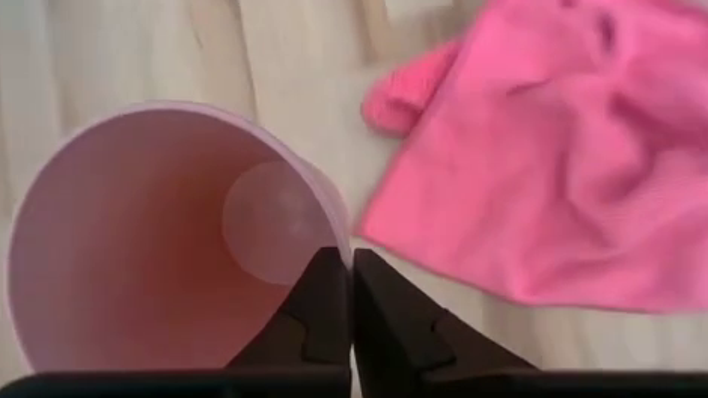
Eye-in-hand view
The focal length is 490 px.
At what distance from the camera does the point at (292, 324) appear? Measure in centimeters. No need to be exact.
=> 7 cm
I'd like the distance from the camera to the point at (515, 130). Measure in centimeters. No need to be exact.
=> 29 cm
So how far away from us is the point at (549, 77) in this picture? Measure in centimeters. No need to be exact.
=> 27 cm
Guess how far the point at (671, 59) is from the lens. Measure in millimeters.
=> 282 mm
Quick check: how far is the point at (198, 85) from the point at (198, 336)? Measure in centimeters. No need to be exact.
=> 22 cm
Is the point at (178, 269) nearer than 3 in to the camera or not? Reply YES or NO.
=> NO
